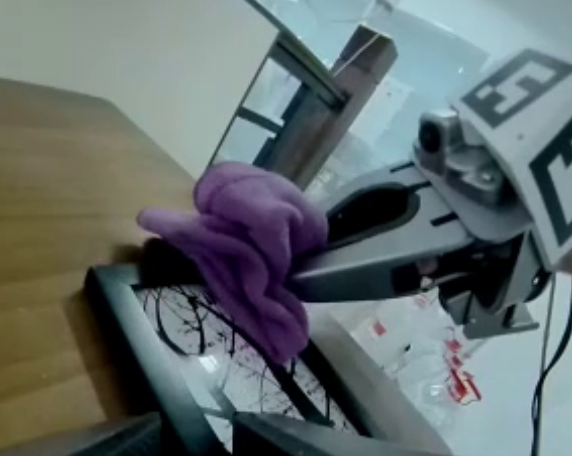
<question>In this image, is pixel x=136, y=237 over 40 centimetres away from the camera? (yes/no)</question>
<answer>No</answer>
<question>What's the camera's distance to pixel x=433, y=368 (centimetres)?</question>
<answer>158 centimetres</answer>
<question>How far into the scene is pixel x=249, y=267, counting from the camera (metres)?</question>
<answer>0.16 metres</answer>
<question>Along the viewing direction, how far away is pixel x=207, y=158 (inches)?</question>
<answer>27 inches</answer>
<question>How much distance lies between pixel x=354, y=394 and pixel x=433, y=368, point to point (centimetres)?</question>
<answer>172 centimetres</answer>
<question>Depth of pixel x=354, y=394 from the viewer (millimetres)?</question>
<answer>186 millimetres</answer>
